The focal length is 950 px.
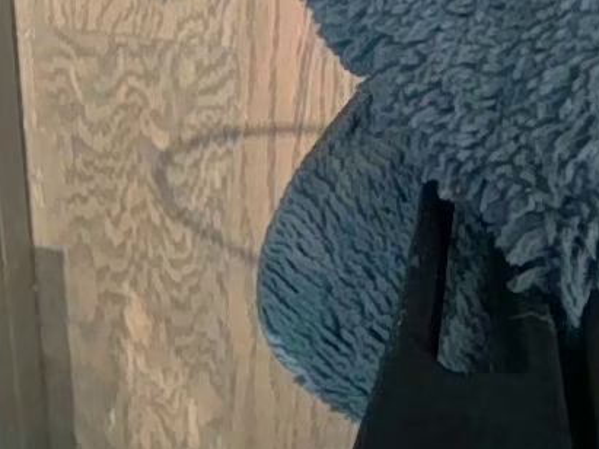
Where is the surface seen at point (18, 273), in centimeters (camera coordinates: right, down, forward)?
(-15.6, 2.6, 57.8)

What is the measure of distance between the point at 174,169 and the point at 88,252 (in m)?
0.081

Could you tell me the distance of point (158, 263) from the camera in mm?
591

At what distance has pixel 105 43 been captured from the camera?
516 millimetres

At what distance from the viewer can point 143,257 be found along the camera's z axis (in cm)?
58.9

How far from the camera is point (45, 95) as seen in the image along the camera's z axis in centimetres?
53.8

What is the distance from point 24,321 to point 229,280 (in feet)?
0.398

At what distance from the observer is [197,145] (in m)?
0.543

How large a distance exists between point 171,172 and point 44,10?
0.110 metres

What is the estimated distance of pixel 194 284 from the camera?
0.595m

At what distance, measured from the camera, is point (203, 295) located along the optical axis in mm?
599

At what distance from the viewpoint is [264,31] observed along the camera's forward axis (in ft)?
1.639

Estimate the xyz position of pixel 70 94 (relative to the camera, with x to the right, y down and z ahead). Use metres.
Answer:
(-0.121, -0.071, 0.536)

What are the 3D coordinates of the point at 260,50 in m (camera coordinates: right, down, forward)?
(-0.020, -0.092, 0.506)

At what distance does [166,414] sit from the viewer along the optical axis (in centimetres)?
65.5
